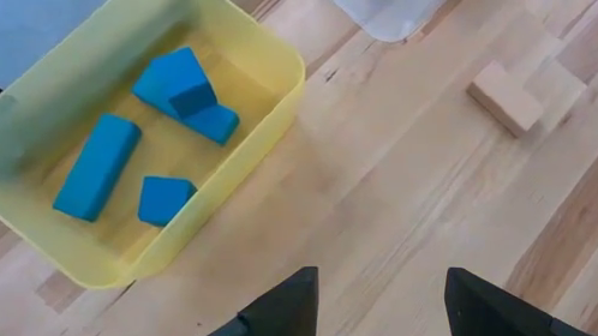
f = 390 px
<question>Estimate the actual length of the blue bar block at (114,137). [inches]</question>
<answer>Around 2.9 inches, longest side.</answer>
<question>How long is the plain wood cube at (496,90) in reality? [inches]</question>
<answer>That's around 2.3 inches.</answer>
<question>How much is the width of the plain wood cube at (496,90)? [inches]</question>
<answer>1.3 inches, roughly.</answer>
